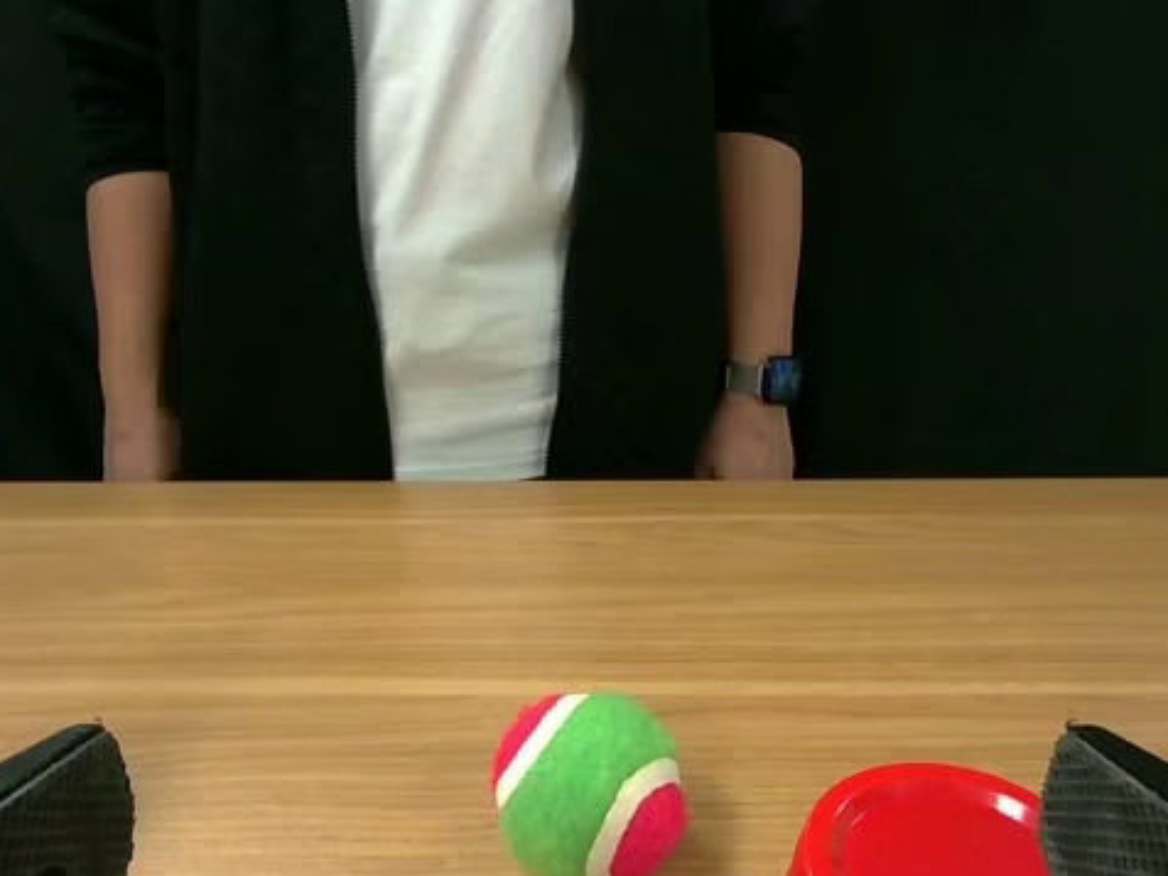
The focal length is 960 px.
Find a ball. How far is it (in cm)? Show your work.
Position in the image: (592, 813)
Edge pixels: (497, 801), (681, 786)
Apparent size = sqrt((681 - 497)**2 + (801 - 786)**2) = 185 px
Real size ~ 6.0 cm
Depth = focal length * real size / apparent size = 960 * 6.0 / 185 = 31.1 cm
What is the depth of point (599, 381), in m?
0.674
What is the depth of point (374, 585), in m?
0.526
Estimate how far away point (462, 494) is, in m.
0.638
